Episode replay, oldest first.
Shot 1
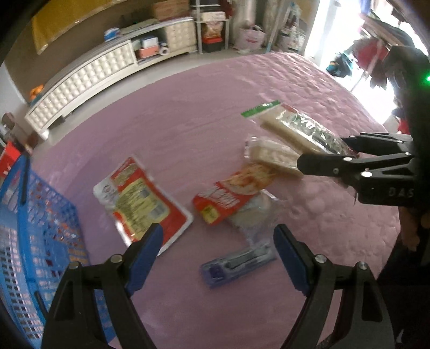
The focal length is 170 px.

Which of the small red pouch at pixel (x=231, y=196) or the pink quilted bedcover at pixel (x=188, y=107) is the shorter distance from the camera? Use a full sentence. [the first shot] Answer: Weighing the small red pouch at pixel (x=231, y=196) against the pink quilted bedcover at pixel (x=188, y=107) for camera distance, the nearer is the small red pouch.
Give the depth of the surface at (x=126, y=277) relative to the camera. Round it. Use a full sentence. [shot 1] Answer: The camera sees the surface at (x=126, y=277) at a depth of 6 centimeters.
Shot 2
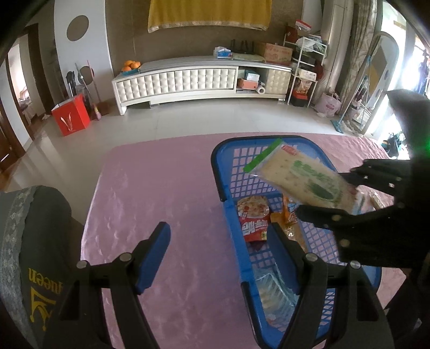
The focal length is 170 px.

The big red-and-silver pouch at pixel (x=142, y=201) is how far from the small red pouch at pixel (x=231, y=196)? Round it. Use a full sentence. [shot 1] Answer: Going straight from the small red pouch at pixel (x=231, y=196) to the big red-and-silver pouch at pixel (x=142, y=201) covers 11 centimeters.
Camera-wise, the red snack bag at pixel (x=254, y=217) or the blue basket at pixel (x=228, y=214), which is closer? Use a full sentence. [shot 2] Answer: Between the blue basket at pixel (x=228, y=214) and the red snack bag at pixel (x=254, y=217), the nearer to the camera turns out to be the blue basket.
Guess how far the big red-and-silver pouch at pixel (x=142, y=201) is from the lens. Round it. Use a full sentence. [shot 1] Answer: The estimated depth of the big red-and-silver pouch at pixel (x=142, y=201) from the camera is 19 centimeters.
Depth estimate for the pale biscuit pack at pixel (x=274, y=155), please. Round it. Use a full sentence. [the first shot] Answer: From where the picture was taken, the pale biscuit pack at pixel (x=274, y=155) is about 21 centimeters away.
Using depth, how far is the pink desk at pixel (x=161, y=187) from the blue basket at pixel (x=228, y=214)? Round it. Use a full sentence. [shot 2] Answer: The pink desk at pixel (x=161, y=187) and the blue basket at pixel (x=228, y=214) are 20 centimeters apart.
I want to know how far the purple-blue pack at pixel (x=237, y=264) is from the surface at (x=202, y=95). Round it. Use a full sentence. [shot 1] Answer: The straight-line distance between the purple-blue pack at pixel (x=237, y=264) and the surface at (x=202, y=95) is 28 centimeters.
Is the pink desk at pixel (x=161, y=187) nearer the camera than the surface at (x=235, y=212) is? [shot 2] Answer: nope
